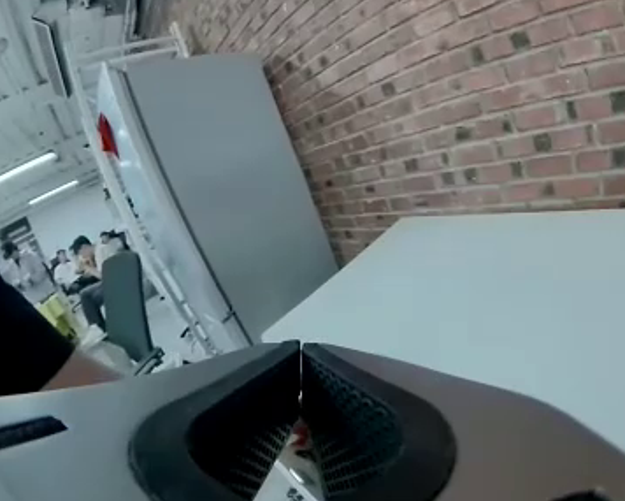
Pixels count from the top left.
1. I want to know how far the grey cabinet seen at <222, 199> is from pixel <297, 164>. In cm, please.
The grey cabinet seen at <222, 199> and pixel <297, 164> are 34.2 cm apart.
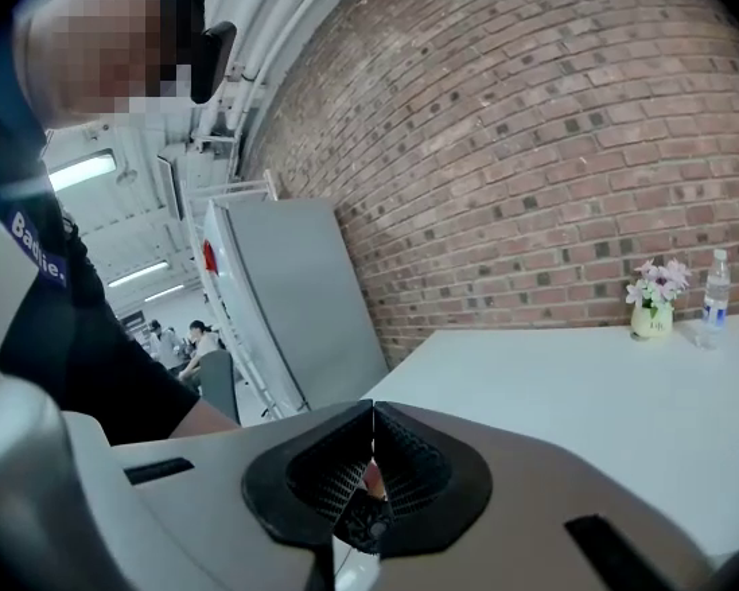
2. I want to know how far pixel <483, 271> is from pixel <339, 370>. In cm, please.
Pixel <483, 271> and pixel <339, 370> are 73.6 cm apart.
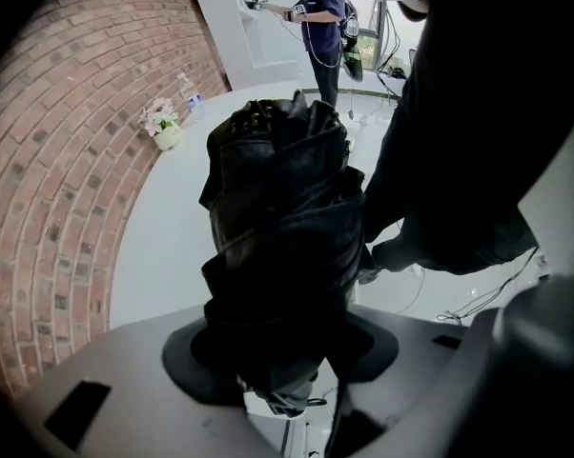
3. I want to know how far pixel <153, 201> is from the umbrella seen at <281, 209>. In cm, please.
Pixel <153, 201> and the umbrella seen at <281, 209> are 51.8 cm apart.
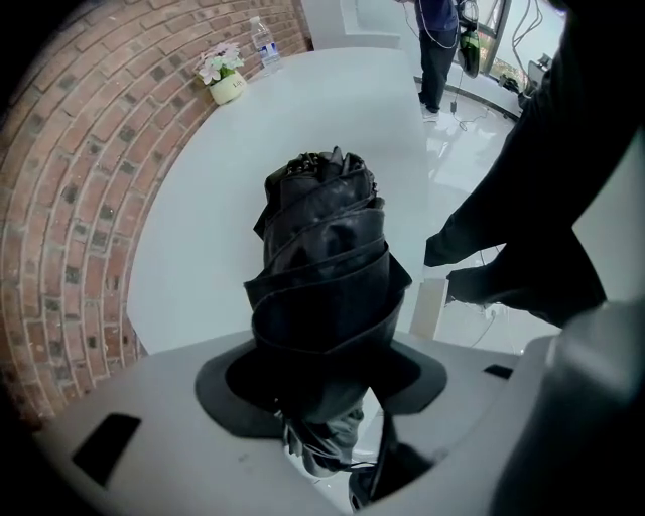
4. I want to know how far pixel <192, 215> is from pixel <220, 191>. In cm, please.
Pixel <192, 215> and pixel <220, 191> are 6.9 cm apart.
